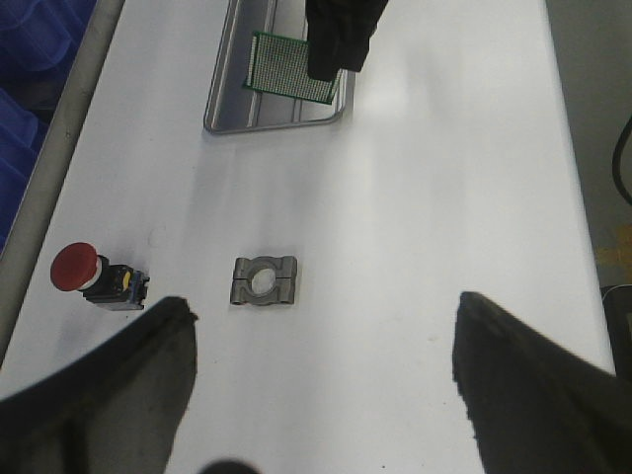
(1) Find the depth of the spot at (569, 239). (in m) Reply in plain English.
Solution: Seen from the camera, the spot at (569, 239) lies at a depth of 0.353 m.
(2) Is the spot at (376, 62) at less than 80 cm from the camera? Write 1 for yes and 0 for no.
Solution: 1
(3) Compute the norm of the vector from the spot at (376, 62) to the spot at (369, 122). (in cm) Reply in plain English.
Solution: Between the spot at (376, 62) and the spot at (369, 122), the distance is 7.0 cm.
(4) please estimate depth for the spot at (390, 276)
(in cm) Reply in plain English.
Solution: Looking through the camera, the spot at (390, 276) is about 37.6 cm away.
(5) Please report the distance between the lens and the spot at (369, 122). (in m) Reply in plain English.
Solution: The distance between the lens and the spot at (369, 122) is 0.444 m.
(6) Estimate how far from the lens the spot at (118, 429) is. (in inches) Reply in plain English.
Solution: The spot at (118, 429) lies at roughly 3.0 in from the camera.
